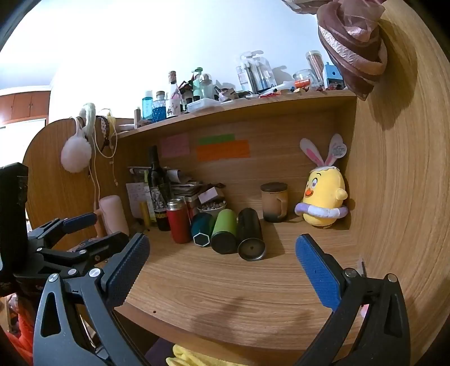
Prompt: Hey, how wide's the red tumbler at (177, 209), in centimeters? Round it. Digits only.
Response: 6

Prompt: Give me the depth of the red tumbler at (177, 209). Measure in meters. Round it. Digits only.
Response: 0.47

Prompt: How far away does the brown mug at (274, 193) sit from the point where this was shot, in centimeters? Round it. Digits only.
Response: 52

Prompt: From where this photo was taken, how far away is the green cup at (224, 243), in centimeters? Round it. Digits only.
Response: 41

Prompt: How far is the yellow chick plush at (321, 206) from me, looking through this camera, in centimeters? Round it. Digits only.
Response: 41

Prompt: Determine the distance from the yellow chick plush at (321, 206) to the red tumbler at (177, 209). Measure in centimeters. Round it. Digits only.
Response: 39

